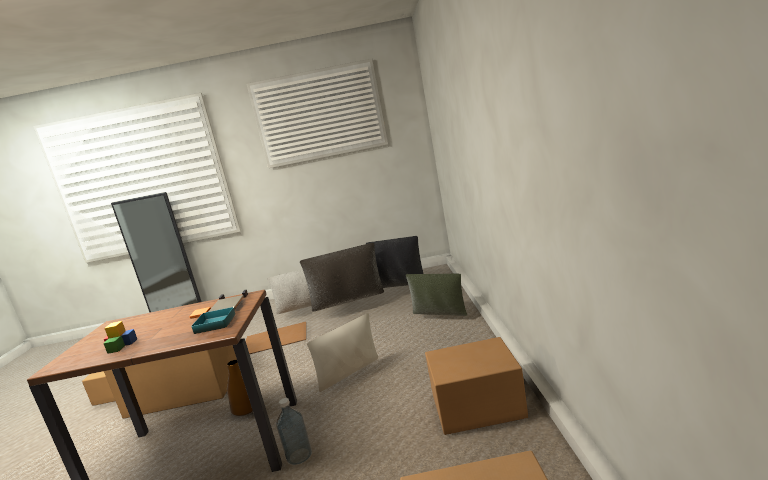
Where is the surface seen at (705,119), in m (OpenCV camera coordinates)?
(0.699, -0.262, 0.935)

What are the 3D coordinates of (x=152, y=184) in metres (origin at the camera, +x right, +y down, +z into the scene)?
(-2.402, -0.576, 4.460)

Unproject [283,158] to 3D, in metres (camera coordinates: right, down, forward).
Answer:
(-1.050, -0.852, 4.492)

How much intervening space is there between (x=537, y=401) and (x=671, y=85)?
1.831 m

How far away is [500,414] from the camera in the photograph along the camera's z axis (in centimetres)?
221.8

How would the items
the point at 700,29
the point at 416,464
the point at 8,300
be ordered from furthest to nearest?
the point at 8,300 → the point at 416,464 → the point at 700,29

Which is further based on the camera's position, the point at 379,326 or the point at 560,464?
the point at 379,326

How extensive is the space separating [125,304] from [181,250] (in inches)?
43.03

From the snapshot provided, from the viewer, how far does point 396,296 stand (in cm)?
420.3

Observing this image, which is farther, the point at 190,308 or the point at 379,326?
the point at 379,326

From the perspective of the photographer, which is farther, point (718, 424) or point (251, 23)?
point (251, 23)

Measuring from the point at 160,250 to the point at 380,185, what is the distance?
94.46 inches

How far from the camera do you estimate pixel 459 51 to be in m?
2.802

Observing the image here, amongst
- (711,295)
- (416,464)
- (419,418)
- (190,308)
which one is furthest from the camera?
(190,308)

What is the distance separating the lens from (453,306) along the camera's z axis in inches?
132.51

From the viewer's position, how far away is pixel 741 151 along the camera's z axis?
0.862 meters

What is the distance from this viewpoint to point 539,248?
6.834 ft

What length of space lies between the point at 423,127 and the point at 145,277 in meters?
3.352

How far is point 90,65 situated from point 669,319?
4582mm

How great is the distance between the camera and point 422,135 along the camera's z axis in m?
4.577

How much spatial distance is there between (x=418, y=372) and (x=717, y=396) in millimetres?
1936

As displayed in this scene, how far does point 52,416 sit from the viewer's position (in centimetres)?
207.4

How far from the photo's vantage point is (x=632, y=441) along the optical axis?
154.9cm
